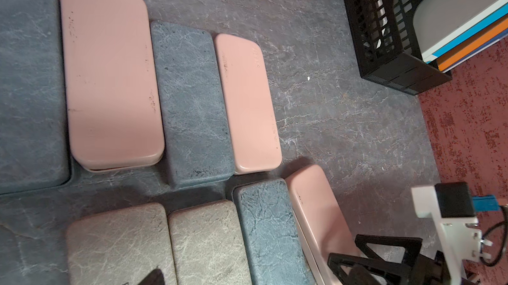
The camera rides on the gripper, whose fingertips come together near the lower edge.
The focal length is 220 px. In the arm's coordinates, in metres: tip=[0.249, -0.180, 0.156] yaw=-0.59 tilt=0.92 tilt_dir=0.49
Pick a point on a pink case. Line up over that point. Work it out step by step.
Pink case: pixel (112, 96)
Going straight down, the gripper lands at: (188, 254)
Error right in the image ≈ -0.074 m
Error up in the image ≈ 0.120 m
Image right, in the arm's axes = (cos(yaw), sin(yaw)) = (cos(-0.59), sin(-0.59)) = (0.831, -0.556)
Image up, in the arm's axes = (-sin(yaw), cos(yaw)) = (0.556, 0.831)
Move = error right · image right + error up · image up = -0.074 · (0.831, -0.556) + 0.120 · (0.556, 0.831) = (0.005, 0.141) m
Goal = tip + move = (0.249, -0.180) + (0.005, 0.141) = (0.254, -0.039) m
Distance to move = √(0.005² + 0.141²) = 0.141 m
Lined up before the move (within 0.02 m)? 0.141 ≥ 0.02, so no
